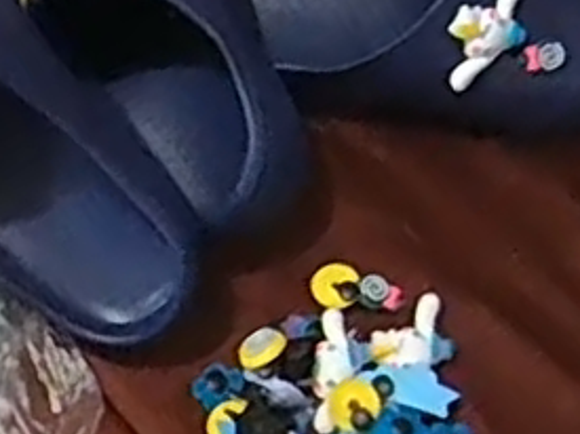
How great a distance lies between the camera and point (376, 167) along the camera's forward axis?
2.138ft

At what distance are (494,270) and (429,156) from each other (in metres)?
0.076

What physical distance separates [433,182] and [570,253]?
83 millimetres

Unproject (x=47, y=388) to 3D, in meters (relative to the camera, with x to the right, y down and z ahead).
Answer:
(-0.116, 0.082, 0.573)

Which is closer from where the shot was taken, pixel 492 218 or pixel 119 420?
pixel 119 420

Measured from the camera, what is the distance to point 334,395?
56.7 cm

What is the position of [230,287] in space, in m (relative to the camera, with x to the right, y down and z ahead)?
(-0.030, 0.036, 0.608)

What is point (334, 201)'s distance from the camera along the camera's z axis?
0.640 m

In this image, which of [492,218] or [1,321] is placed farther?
[492,218]

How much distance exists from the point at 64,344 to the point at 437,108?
235 mm

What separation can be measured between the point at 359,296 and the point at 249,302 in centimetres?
5.7

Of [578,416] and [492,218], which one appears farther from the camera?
[492,218]

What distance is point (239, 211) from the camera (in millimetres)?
587

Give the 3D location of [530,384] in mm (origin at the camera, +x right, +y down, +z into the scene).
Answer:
(118, 82, 581)

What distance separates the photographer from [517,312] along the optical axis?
60.8 cm

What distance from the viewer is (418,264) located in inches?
24.67

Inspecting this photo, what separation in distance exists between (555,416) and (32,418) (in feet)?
0.822

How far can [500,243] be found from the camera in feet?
2.066

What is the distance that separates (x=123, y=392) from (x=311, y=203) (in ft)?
0.455

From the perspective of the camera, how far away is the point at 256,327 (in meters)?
0.600

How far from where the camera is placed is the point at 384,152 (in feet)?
2.150
